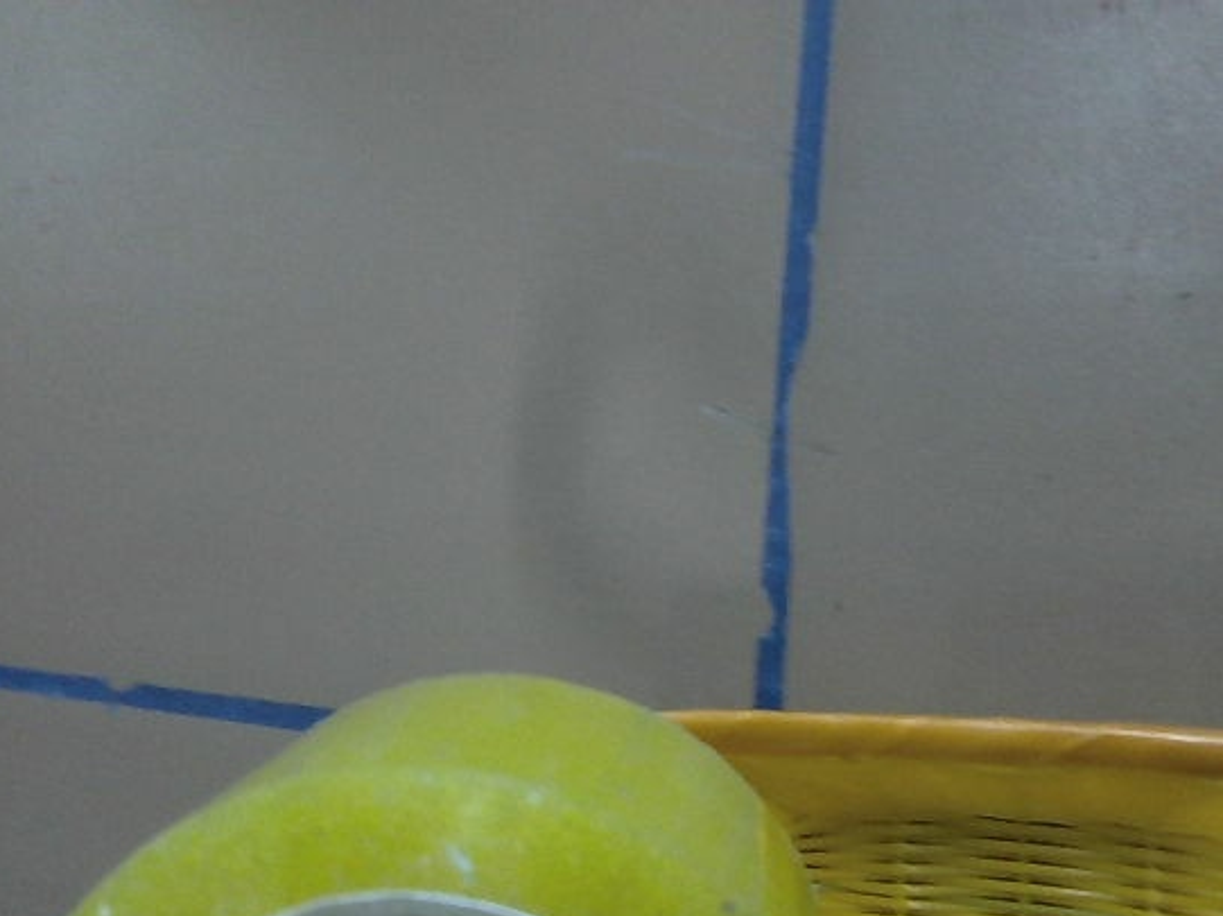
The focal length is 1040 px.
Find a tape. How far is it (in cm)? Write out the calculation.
Position in the image: (541, 813)
Endpoints: (105, 880), (805, 880)
Span in pixels = 805 − 105 = 700 px
Real span ≈ 7.9 cm
Distance = focal length × real span / span in pixels = 1040 × 7.9 / 700 = 11.7 cm
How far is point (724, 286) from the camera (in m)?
0.35
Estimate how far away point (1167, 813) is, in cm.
27.5
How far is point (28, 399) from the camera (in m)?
0.44
